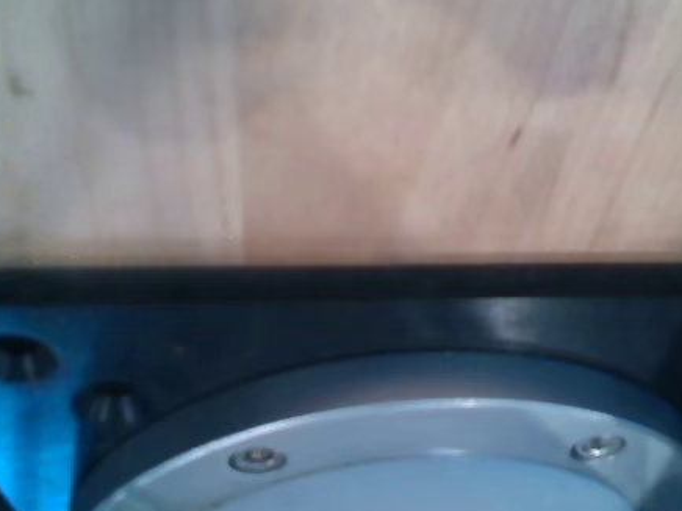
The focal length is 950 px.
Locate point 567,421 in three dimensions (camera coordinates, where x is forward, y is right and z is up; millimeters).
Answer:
(145, 35, -25)

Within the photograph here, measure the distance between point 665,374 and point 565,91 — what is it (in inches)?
2.43

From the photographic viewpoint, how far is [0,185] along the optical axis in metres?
0.123

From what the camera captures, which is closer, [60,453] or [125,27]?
[125,27]

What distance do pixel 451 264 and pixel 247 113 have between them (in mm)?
42

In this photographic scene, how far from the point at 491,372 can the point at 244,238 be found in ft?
0.135

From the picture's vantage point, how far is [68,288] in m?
0.135

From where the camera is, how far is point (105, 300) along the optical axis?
0.134 metres

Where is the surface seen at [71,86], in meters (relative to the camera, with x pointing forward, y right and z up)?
(0.112, -0.031, 0.020)

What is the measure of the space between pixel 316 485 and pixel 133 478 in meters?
0.028

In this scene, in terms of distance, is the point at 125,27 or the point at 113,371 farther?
the point at 113,371

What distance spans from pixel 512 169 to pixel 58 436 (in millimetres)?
86

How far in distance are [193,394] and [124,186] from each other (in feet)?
0.129

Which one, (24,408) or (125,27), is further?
(24,408)

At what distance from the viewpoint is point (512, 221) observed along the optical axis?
0.136 meters

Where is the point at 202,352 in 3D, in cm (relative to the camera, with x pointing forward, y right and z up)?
(14.3, -2.0, -1.4)

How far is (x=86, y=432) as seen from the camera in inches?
6.15

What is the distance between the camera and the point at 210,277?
0.138 m

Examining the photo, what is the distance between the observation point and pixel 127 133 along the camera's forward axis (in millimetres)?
118

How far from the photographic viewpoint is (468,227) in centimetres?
13.6

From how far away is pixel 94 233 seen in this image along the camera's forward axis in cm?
13.1
